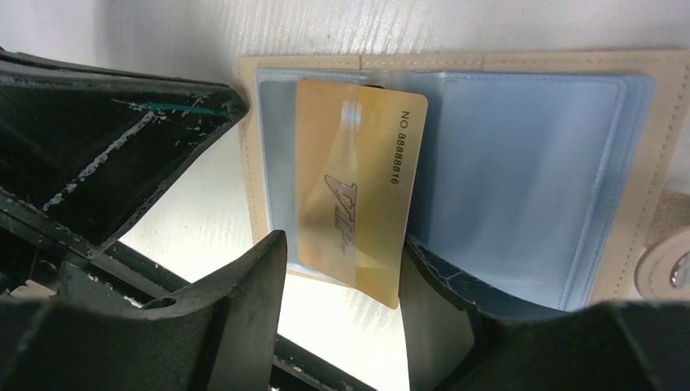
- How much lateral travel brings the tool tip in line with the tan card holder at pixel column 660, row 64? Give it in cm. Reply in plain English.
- Taken left-right from the claw, the tan card holder at pixel column 660, row 64 is located 9.8 centimeters right.
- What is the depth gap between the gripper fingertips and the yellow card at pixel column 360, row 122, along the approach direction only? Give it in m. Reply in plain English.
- Depth-wise, along the approach, the yellow card at pixel column 360, row 122 lies in front of the fingers by 0.021 meters.
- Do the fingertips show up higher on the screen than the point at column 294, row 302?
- Yes.
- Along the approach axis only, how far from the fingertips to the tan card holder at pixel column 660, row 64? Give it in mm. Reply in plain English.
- Looking down the gripper's axis, the fingertips are behind the tan card holder at pixel column 660, row 64 by 17 millimeters.
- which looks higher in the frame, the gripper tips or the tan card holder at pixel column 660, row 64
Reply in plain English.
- The tan card holder at pixel column 660, row 64 is higher in the frame.
